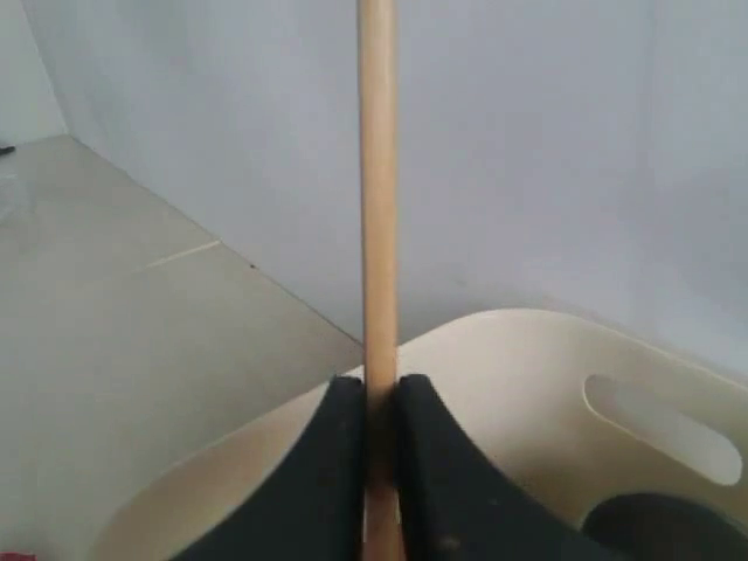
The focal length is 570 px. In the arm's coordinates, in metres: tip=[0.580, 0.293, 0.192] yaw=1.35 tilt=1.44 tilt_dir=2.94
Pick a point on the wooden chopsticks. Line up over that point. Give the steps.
Wooden chopsticks: pixel (378, 175)
Going straight down, the gripper lands at: (379, 418)
Error right in the picture ≈ 0.007 m
Error up in the picture ≈ 0.007 m
Picture right, in the arm's axes = (cos(yaw), sin(yaw)) = (cos(1.35), sin(1.35)) = (0.219, 0.976)
Picture up, in the arm's axes = (-sin(yaw), cos(yaw)) = (-0.976, 0.219)
Move = error right · picture right + error up · picture up = 0.007 · (0.219, 0.976) + 0.007 · (-0.976, 0.219) = (-0.005, 0.008) m
Goal = tip + move = (0.580, 0.293) + (-0.005, 0.008) = (0.575, 0.301) m
Distance to move = √((-0.005)² + 0.008²) = 0.009 m
Already lined up (within 0.02 m)? 0.009 < 0.02, so yes
